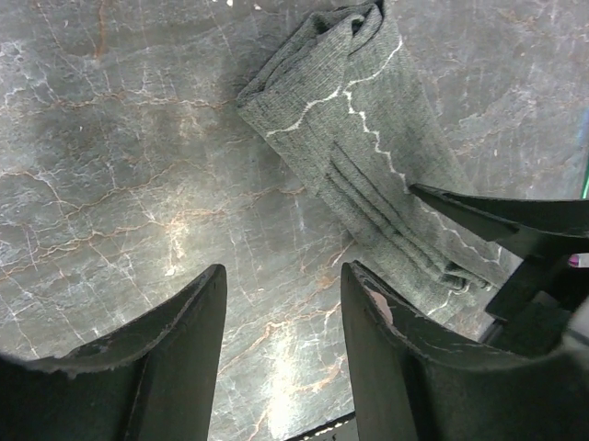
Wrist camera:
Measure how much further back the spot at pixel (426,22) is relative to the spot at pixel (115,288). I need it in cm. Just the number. 4.8
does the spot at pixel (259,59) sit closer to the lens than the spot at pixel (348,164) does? yes
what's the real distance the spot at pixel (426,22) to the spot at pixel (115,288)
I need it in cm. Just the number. 23.1
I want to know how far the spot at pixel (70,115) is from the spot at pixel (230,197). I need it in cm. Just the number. 8.2
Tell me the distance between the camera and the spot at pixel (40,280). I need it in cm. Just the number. 17.2
